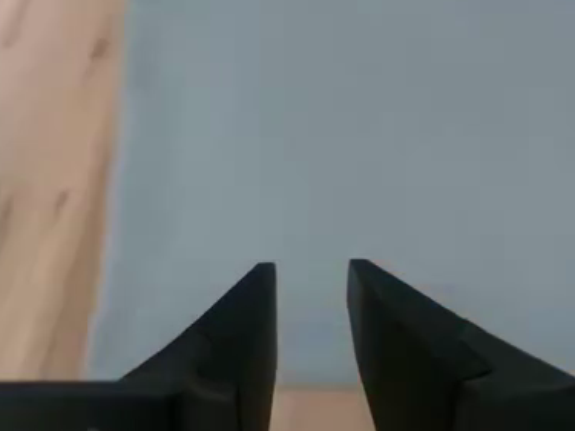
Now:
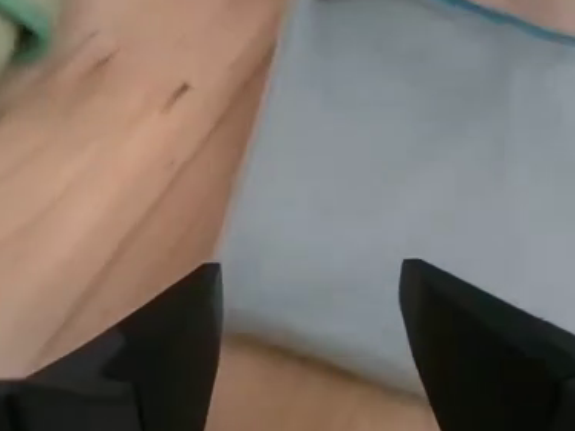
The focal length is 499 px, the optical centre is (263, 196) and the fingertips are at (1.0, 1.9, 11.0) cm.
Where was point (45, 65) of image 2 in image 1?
out of view
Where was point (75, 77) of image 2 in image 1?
out of view
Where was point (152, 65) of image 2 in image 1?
[38, 190]
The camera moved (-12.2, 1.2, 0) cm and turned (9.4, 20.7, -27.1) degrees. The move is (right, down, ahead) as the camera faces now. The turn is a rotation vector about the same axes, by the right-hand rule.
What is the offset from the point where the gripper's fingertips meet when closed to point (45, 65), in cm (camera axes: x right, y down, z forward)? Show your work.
In image 1: out of view, so can't triangulate
Depth ≈ 15.7 cm
Right of the camera = (x - centre x) · depth / focal length = (45 - 263) · 15.7 / 499 = -6.9 cm
Down from the camera = (y - centre y) · depth / focal length = (65 - 196) · 15.7 / 499 = -4.1 cm
Offset = (right, down, depth) - fingertips = (-6.9, -4.1, 15.7) - (1.0, 1.9, 11.0) = (-7.9, -6.0, 4.7) cm
Between the fingers? no
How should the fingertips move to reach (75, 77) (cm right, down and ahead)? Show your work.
In image 1: out of view, so can't triangulate
Depth ≈ 15.8 cm
Right of the camera = (x - centre x) · depth / focal length = (75 - 263) · 15.8 / 499 = -6.0 cm
Down from the camera = (y - centre y) · depth / focal length = (77 - 196) · 15.8 / 499 = -3.8 cm
Offset = (right, down, depth) - fingertips = (-6.0, -3.8, 15.8) - (1.0, 1.9, 11.0) = (-7.0, -5.7, 4.8) cm
Between the fingers? no
